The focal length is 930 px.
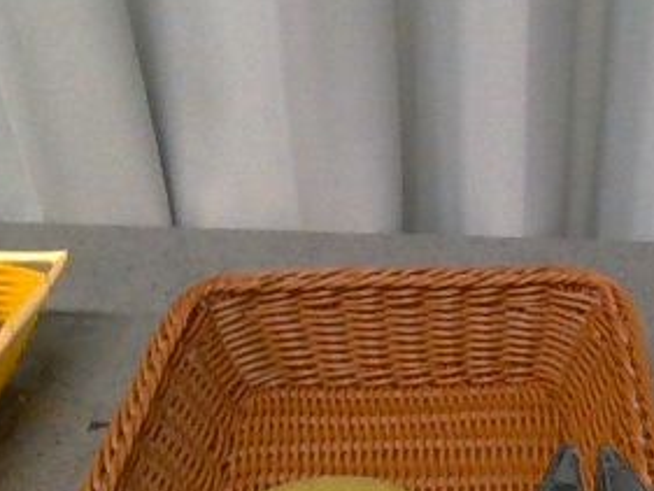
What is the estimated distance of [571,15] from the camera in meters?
0.60

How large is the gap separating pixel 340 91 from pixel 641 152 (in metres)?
0.21

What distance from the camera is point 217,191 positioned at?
70.9 cm

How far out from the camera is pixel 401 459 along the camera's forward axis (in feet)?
1.51

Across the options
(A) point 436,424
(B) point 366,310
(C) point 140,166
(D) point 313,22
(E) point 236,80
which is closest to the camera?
(A) point 436,424

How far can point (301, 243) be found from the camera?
2.266 feet

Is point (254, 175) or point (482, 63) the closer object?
point (482, 63)

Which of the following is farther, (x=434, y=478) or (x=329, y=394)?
(x=329, y=394)

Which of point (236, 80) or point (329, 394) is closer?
point (329, 394)

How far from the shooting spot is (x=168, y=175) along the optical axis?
2.354 ft

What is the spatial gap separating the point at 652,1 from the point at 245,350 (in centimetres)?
34.1

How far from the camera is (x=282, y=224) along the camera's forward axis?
707mm

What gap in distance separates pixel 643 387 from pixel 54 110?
1.467 feet

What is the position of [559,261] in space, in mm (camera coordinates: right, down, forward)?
(165, 11, 643)

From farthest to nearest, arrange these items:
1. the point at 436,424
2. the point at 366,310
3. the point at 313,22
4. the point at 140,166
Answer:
1. the point at 140,166
2. the point at 313,22
3. the point at 366,310
4. the point at 436,424

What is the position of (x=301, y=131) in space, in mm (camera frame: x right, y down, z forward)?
(-16, -78, 652)

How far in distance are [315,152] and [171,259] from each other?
128 millimetres

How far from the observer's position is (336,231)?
2.295 feet

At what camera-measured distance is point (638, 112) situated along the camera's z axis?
24.64 inches

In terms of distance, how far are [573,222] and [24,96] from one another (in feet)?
1.30

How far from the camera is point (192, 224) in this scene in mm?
733

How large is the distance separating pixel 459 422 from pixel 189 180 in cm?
32.0

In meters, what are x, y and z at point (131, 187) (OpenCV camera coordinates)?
(-0.139, -0.042, 0.709)
